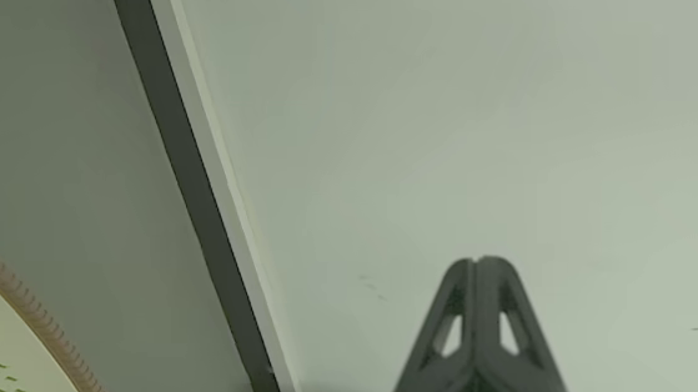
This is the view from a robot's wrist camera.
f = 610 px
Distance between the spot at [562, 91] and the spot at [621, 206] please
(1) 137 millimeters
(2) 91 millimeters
1
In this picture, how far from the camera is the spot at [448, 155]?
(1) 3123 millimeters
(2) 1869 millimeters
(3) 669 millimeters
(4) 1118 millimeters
3
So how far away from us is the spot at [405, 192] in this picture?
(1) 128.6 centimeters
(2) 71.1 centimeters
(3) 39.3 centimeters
2
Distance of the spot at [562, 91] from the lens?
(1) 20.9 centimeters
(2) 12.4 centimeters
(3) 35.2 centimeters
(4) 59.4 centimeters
4
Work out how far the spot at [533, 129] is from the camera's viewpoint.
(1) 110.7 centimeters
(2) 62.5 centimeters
2
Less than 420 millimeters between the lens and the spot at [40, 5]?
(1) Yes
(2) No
2
